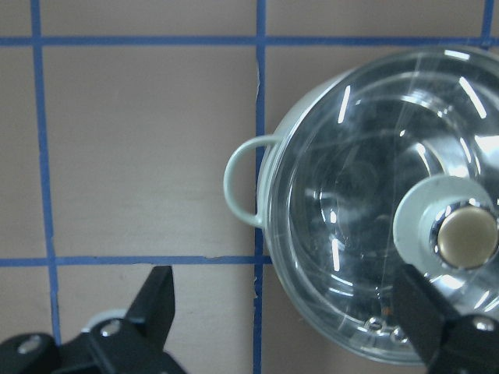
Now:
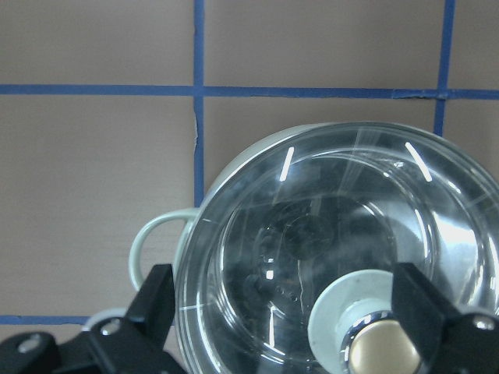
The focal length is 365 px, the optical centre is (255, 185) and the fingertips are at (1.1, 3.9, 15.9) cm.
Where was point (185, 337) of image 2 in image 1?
[281, 263]
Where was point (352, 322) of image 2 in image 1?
[434, 216]
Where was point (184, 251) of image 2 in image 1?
[274, 173]
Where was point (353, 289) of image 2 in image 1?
[433, 189]
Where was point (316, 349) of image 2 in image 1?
[401, 245]
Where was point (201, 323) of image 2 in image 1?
[293, 251]
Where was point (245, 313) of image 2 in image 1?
[315, 248]
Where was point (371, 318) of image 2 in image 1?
[451, 208]
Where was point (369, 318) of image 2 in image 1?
[450, 208]
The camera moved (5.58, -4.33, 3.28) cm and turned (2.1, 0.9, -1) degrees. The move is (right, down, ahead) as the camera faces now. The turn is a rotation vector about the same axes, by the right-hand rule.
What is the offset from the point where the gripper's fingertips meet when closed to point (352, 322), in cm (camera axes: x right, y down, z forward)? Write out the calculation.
Match in image 1: (434, 216)
Lens distortion: small
Corrected for the turn = (434, 216) rotated by (-2.1, -0.9, 1) degrees = (427, 232)
Shift in y = 232 - 322 = -90 px
Pixels from centre = 232 - 185 = 47 px
Depth = (focal length × move down - pixels from centre × move ahead) / shift = (365 × (-4.33) - 47 × 3.28) / (-90) = (-1580.45 - 154.16) / (-90) = -1734.61 / (-90) = 19.3 cm
Right of the camera = (x - centre x) × depth / focal length = (352 - 255) × 19.3 / 365 = 5.1 cm
Down from the camera = (y - centre y) × depth / focal length = (322 - 185) × 19.3 / 365 = 7.2 cm
From the fingertips = (right, down, depth) - fingertips = (5.1, 7.2, 19.3) - (1.1, 3.9, 15.9) = (4.0, 3.3, 3.4) cm
Between the fingers? no
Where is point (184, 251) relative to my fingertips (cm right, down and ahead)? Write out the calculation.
Match in image 1: (274, 173)
Lens distortion: small
Corrected for the turn = (274, 173) rotated by (-2.1, -0.9, 1) degrees = (268, 187)
Shift in x = 268 - 184 = 84 px
Pixels from centre = 268 - 255 = 13 px
Depth = (focal length × move right - pixels from centre × move ahead) / shift = (365 × 5.58 - 13 × 3.28) / 84 = (2036.7 - 42.64) / 84 = 1994.06 / 84 = 23.7 cm
Right of the camera = (x - centre x) × depth / focal length = (184 - 255) × 23.7 / 365 = -4.6 cm
Down from the camera = (y - centre y) × depth / focal length = (251 - 185) × 23.7 / 365 = 4.3 cm
From the fingertips = (right, down, depth) - fingertips = (-4.6, 4.3, 23.7) - (1.1, 3.9, 15.9) = (-5.7, 0.4, 7.8) cm
Between the fingers? no
